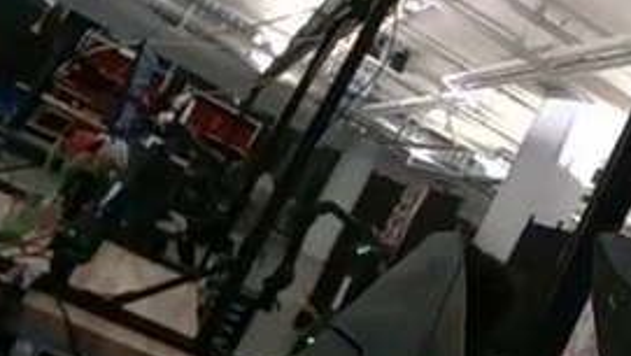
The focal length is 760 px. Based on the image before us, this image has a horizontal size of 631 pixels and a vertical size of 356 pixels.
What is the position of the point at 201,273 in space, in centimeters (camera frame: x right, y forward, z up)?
(-33.8, 247.9, -29.4)

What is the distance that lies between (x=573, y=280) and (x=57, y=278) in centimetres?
144.1

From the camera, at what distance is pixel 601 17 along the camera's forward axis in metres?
4.191

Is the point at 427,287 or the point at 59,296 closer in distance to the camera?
the point at 427,287

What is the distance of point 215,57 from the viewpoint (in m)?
5.645

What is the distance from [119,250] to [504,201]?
3.252 metres

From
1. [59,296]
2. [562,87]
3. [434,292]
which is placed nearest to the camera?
[434,292]

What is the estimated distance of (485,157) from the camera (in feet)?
17.747

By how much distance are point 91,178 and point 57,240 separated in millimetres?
243

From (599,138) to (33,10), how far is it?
13.338ft

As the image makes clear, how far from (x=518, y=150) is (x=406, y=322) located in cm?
530.9

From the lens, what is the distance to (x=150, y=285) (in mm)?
2165

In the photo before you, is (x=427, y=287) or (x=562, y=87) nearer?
(x=427, y=287)

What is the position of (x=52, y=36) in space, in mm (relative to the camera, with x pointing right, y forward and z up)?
(-1811, 5733, 1012)

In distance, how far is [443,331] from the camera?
0.249 ft

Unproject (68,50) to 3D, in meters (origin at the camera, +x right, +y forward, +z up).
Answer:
(-1.695, 5.711, 0.912)

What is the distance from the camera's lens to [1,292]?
1.720m

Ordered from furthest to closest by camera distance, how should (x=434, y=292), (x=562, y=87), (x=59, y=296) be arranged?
(x=562, y=87), (x=59, y=296), (x=434, y=292)

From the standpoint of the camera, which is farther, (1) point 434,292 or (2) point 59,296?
(2) point 59,296

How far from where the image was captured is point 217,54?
222.19 inches

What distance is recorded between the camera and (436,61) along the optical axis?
5530mm

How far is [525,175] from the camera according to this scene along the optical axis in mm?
5025

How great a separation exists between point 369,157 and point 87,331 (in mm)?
3967
